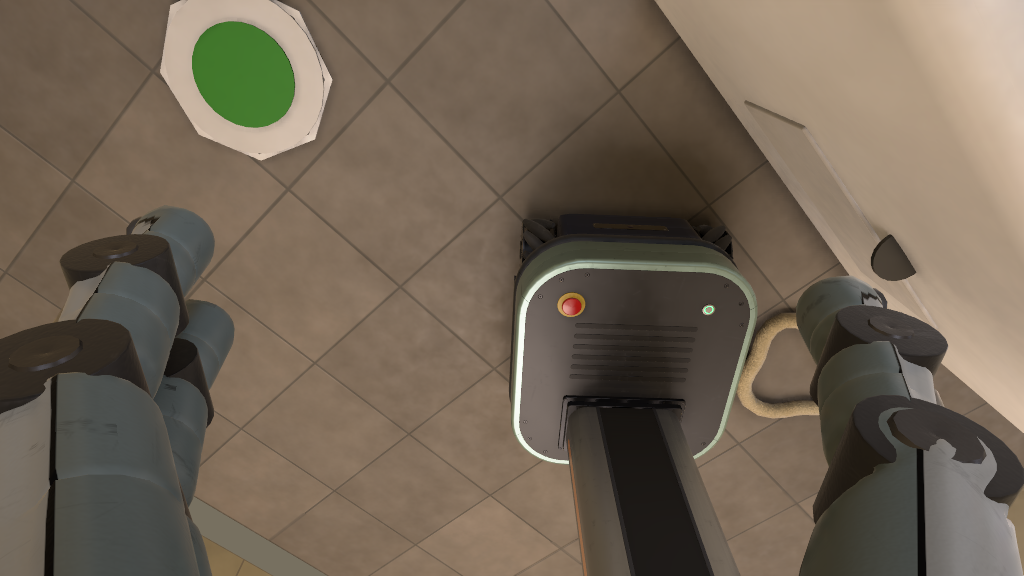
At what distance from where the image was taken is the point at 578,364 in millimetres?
1000

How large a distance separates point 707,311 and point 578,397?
28.0cm

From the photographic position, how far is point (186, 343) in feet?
0.37

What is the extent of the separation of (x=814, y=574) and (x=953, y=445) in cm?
2.9

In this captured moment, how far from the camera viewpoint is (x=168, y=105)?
1.03m

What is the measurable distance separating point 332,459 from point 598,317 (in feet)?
2.91

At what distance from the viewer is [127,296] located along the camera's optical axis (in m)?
0.09

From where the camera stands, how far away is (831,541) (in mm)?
66

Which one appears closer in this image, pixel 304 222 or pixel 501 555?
pixel 304 222

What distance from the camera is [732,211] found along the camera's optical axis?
112.8 cm

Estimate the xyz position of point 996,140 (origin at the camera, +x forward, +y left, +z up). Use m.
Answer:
(0.366, -0.322, 0.098)

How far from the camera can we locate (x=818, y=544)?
2.65 inches

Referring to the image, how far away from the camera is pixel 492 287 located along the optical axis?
47.60 inches

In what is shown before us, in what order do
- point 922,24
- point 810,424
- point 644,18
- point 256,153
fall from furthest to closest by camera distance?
1. point 810,424
2. point 256,153
3. point 644,18
4. point 922,24

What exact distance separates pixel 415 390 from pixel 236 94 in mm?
740

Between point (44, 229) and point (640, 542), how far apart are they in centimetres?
130.0

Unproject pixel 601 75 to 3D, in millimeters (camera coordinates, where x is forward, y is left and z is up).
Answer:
(1005, -163, 388)

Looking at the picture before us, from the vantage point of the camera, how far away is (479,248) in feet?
3.82

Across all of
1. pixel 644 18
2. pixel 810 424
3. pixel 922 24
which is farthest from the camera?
pixel 810 424

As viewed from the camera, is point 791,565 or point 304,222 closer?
point 304,222

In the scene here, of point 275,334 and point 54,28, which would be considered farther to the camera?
point 275,334

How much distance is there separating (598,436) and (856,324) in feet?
2.91

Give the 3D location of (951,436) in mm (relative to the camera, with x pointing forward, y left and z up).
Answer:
(75, -60, -20)
